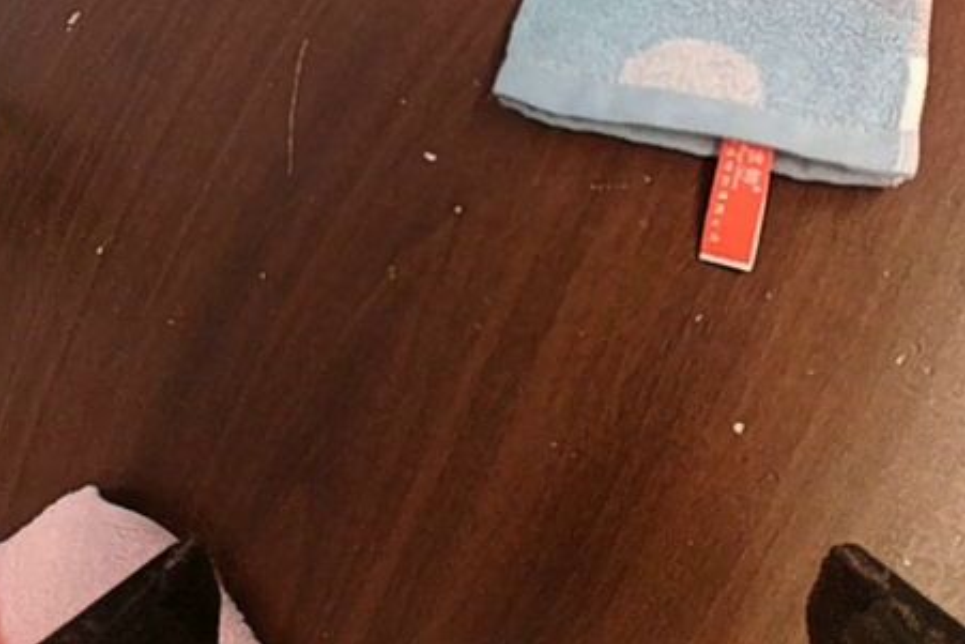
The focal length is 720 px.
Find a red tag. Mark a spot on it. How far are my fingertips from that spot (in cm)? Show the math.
Where the fingertips would meet: pixel (514, 598), depth ≈ 9.3 cm
Red tag: pixel (737, 204), depth ≈ 19.0 cm
Forward = object depth - fingertip depth = 19.0 - 9.3 = 9.7 cm
Right of the fingertips ≈ 6.2 cm
Down from the fingertips ≈ -5.9 cm
Straight-line distance = √(forward² + right² + down²) = √(9.7² + 6.2² + (-5.9)²) = 12.9 cm
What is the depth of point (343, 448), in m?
0.213
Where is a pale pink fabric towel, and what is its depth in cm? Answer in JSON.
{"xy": [1, 598], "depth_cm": 21.1}
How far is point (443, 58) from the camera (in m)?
0.241
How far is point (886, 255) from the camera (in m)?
0.181
